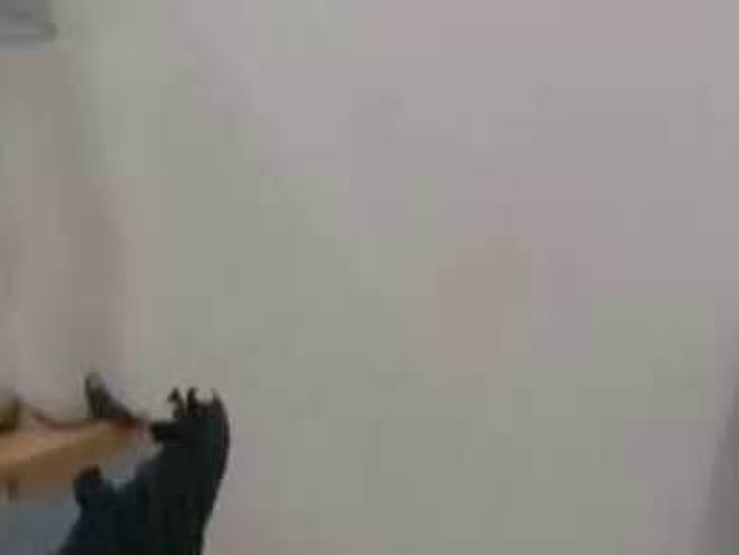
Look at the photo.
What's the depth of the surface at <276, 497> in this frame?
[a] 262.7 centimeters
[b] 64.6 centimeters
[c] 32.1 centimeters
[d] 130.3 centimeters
[d] 130.3 centimeters
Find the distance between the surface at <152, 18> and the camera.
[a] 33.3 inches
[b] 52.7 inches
[b] 52.7 inches
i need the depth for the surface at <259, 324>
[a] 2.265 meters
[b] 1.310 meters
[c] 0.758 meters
[b] 1.310 meters
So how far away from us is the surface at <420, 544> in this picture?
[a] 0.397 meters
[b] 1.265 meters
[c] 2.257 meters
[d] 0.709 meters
[b] 1.265 meters
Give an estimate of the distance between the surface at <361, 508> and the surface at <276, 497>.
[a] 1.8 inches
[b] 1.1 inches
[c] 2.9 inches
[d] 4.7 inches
[d] 4.7 inches
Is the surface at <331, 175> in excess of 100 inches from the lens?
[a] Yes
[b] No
[b] No
